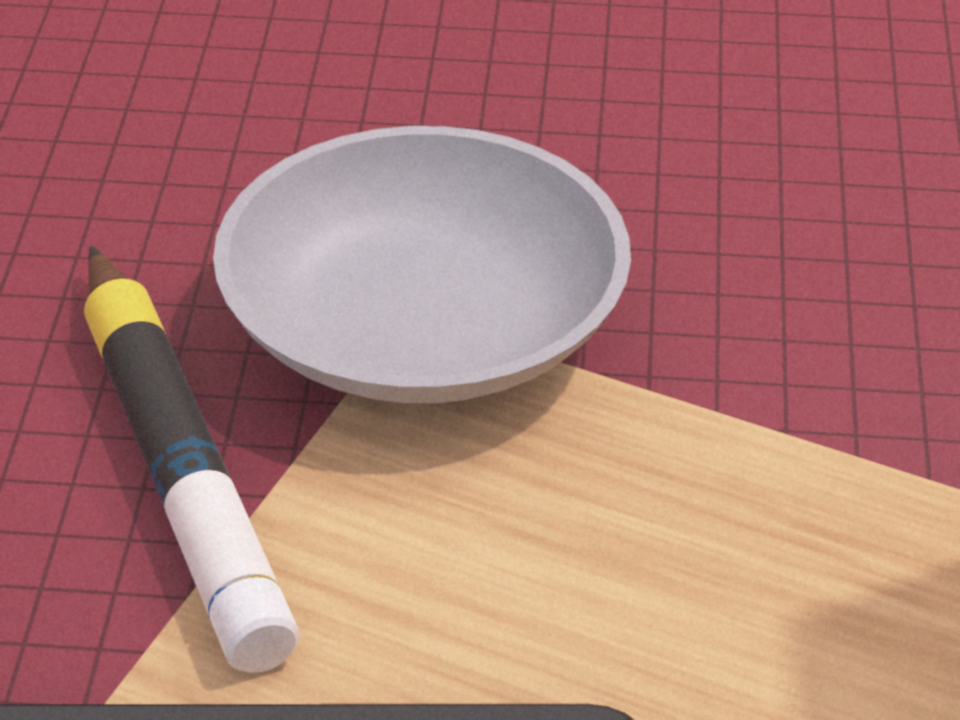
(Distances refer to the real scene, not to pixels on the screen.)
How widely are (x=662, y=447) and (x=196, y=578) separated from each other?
96 mm

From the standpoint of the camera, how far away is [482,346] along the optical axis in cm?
47.2

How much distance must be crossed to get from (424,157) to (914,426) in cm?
11.8

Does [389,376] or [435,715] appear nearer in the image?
[435,715]

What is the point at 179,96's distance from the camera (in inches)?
21.40

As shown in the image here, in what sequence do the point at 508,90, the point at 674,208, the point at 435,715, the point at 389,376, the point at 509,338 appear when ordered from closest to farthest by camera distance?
the point at 435,715
the point at 389,376
the point at 509,338
the point at 674,208
the point at 508,90

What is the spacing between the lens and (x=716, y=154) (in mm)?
528

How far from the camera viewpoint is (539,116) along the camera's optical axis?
53.9 centimetres

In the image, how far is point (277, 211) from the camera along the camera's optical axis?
488mm

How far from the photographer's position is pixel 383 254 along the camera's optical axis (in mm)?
493

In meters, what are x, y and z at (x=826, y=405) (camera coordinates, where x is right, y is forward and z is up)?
(0.068, 0.466, -0.009)

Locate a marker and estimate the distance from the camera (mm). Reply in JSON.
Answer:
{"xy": [189, 474], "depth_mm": 430}

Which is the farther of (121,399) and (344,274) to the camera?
(344,274)

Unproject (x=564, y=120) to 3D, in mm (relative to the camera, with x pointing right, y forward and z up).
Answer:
(19, 538, 55)

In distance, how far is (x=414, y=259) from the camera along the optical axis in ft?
1.61

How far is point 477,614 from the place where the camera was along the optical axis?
423mm

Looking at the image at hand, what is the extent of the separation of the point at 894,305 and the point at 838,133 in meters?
0.06

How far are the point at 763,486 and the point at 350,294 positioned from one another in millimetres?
95
